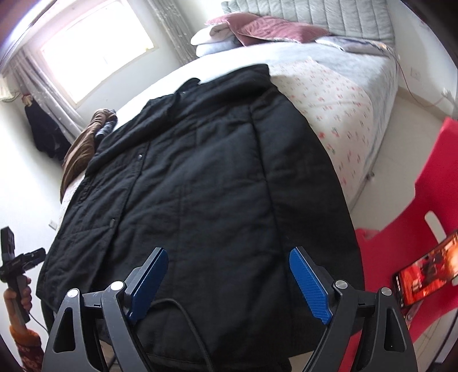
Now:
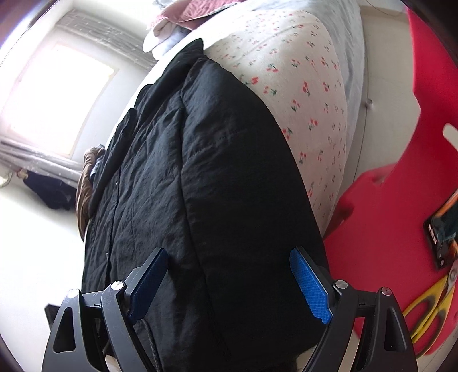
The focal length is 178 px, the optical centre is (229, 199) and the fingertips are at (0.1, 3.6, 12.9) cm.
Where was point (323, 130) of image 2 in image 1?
[346, 189]
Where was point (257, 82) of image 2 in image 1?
[323, 137]
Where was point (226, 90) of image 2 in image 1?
[308, 133]
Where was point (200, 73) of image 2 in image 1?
[276, 103]
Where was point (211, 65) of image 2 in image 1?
[287, 101]
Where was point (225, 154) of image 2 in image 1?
[307, 182]
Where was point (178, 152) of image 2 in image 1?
[259, 161]
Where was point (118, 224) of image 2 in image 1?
[146, 196]
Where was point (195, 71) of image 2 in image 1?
[269, 99]
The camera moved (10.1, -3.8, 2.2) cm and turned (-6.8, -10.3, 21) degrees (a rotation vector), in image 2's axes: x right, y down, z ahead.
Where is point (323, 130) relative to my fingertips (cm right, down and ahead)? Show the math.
Match in image 1: (346, 189)
Lens distortion: too large to triangulate
Depth by eye ≈ 18.8 cm
Right of the camera ≈ 11.8 cm
Down from the camera ≈ -8.7 cm
From the fingertips = (right, down, depth) - fingertips = (11.8, -8.7, 18.8) - (0.1, 3.6, 12.9) = (11.7, -12.3, 5.9) cm
Between the fingers? no
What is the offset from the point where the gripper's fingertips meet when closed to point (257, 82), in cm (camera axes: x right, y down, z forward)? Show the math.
Match in image 1: (323, 137)
Lens distortion: too large to triangulate
Depth by eye ≈ 17.1 cm
Right of the camera ≈ 3.2 cm
Down from the camera ≈ -13.5 cm
From the fingertips = (right, down, depth) - fingertips = (3.2, -13.5, 17.1) - (0.1, 3.6, 12.9) = (3.1, -17.1, 4.2) cm
Between the fingers? no
